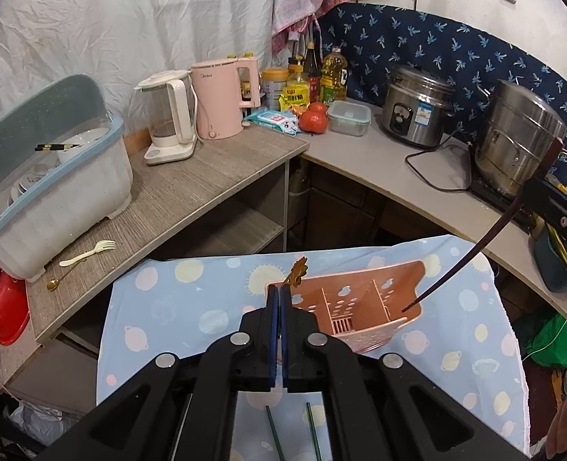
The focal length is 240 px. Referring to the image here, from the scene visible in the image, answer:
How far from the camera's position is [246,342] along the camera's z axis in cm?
7.4

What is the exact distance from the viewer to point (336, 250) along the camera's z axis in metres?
0.428

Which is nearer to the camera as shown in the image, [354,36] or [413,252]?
[413,252]

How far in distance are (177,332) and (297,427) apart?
228 millimetres

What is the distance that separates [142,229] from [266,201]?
1.701 ft

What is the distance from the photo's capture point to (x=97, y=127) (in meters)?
0.415

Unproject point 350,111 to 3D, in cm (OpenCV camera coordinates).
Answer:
(22.9, -40.3, 73.3)

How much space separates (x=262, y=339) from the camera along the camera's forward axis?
0.081 m

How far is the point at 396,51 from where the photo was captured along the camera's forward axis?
73.6cm

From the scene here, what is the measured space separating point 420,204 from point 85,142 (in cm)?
83.0

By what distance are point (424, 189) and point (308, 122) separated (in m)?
0.409

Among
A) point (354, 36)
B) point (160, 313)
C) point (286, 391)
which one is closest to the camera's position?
point (286, 391)

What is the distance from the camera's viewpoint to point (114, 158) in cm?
35.5

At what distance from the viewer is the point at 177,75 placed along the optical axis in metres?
0.473

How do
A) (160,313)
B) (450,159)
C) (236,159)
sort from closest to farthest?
(160,313)
(236,159)
(450,159)

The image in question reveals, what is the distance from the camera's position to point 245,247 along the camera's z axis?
824 mm

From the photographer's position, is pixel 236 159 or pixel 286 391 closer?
pixel 286 391

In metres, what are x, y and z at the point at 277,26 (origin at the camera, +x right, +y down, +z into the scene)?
(-0.021, -0.826, 0.724)

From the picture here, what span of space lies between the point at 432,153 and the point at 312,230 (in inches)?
22.91

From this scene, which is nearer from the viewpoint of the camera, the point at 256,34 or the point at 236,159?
the point at 236,159

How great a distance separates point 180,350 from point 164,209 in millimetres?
277

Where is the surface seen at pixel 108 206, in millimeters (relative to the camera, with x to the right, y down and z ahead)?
(-353, -48, 394)

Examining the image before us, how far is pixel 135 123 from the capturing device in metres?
0.577
